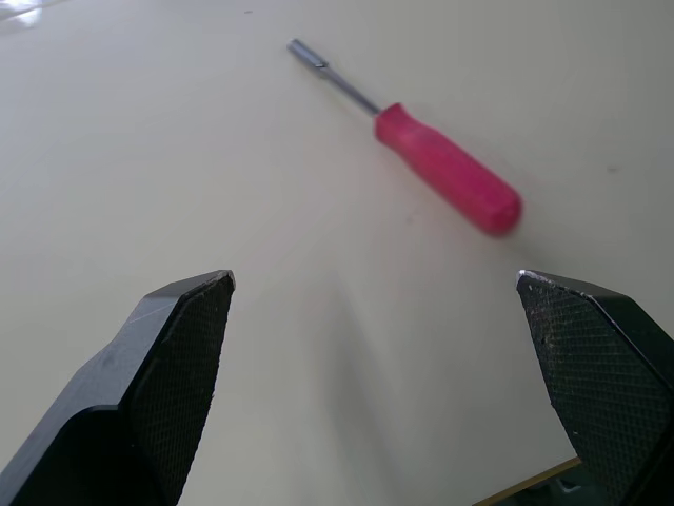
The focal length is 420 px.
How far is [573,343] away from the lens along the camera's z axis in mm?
78

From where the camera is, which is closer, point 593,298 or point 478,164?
point 593,298

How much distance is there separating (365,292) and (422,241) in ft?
0.119

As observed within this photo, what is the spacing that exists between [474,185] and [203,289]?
129 mm

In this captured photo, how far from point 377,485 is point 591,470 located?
0.285ft

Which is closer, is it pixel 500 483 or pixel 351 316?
pixel 500 483

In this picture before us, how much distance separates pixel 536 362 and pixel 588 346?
0.077 meters

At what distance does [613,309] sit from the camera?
7.1 cm

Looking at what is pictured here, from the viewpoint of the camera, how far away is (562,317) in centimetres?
8.2

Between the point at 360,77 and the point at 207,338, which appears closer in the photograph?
the point at 207,338

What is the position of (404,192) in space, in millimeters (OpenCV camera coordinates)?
(33, -28, 200)

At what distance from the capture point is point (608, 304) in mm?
72

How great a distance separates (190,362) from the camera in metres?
0.072

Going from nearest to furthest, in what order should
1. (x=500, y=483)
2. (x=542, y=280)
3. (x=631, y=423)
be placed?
(x=631, y=423), (x=542, y=280), (x=500, y=483)

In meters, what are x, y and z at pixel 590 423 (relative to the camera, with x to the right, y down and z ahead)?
(0.045, 0.030, 0.071)

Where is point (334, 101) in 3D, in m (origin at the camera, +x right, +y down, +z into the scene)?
(-0.001, -0.082, 0.228)

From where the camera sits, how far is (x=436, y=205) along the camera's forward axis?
0.195 meters

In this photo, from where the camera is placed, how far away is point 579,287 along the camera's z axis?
0.264 feet

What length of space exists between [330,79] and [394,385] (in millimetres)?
170

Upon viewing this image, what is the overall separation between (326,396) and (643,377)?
0.111 metres

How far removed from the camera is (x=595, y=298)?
7.4cm

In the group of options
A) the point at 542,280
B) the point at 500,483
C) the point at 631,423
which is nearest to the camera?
the point at 631,423

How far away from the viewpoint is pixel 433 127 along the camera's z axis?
0.215 meters
